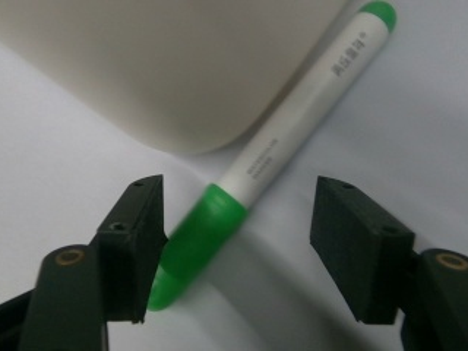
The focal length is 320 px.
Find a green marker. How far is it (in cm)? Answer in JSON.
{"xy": [212, 221], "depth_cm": 10.7}
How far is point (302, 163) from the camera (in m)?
0.117
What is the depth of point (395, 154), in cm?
10.8
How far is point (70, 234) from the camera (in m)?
0.138
